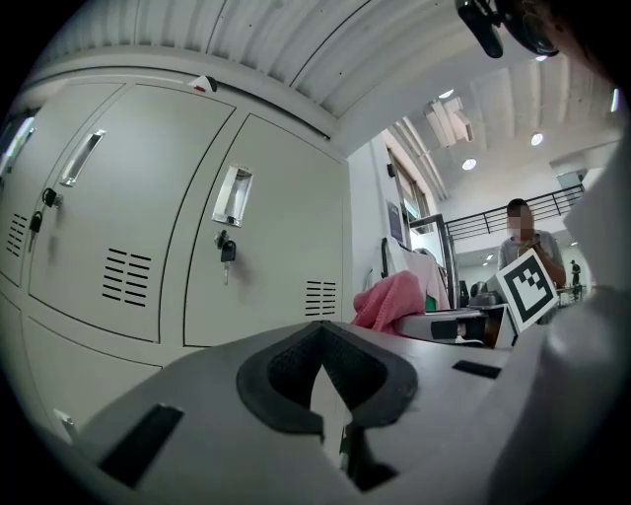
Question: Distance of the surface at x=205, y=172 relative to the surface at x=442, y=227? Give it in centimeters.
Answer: 304.9

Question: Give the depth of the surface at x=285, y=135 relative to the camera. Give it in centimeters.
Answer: 28.0

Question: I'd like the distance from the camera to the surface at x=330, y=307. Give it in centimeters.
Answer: 27.2

